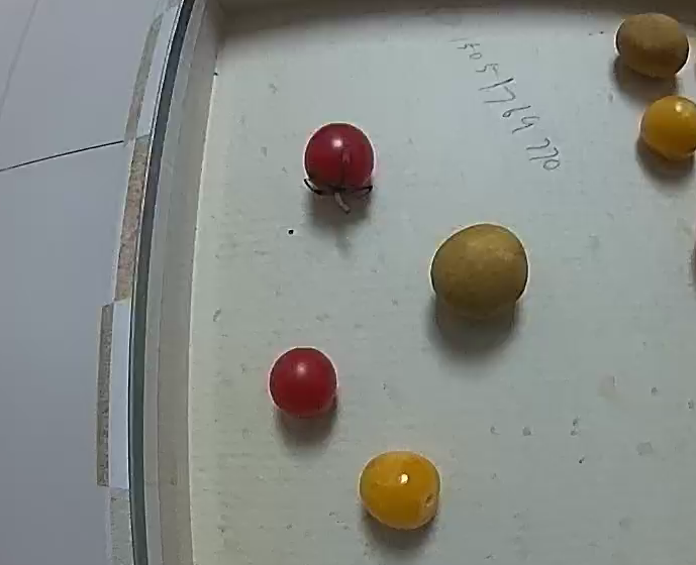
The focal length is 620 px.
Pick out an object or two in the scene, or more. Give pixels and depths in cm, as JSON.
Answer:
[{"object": "shallow white tray", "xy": [194, 272], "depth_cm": 21.0}]

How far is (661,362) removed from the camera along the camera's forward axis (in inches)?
6.84

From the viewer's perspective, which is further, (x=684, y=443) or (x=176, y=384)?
(x=176, y=384)

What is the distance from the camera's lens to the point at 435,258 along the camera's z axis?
176mm

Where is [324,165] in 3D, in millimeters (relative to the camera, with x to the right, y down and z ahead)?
(-8, -36, 189)

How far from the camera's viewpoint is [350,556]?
0.574 feet

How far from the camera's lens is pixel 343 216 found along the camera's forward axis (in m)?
0.203

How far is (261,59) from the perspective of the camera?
228 mm

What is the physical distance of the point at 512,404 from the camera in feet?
0.585

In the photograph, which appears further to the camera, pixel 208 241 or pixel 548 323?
pixel 208 241

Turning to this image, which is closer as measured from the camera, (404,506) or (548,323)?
(404,506)

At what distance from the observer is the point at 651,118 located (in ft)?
0.602

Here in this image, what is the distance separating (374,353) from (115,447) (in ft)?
0.315

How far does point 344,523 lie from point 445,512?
3.1cm

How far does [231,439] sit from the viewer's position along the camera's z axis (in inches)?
7.55

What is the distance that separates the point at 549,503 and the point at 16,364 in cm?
92.6

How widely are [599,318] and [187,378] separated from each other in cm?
13.3

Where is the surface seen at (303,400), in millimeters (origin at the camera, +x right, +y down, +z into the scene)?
(-13, 33, 174)
